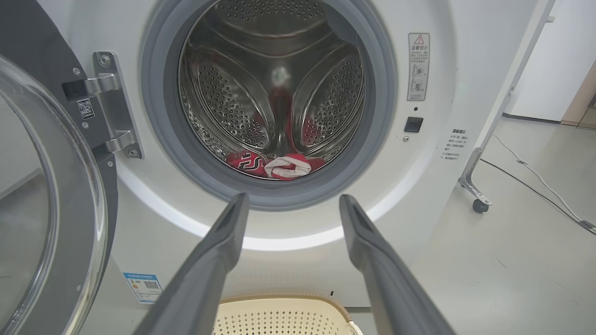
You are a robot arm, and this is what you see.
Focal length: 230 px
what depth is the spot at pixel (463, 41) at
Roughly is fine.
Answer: Close to 25 centimeters.
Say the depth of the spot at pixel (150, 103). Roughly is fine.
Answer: Estimated at 30 centimeters.
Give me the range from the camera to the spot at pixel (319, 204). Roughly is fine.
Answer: 39 centimeters.
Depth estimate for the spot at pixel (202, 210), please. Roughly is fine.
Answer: It's roughly 38 centimeters from the lens.
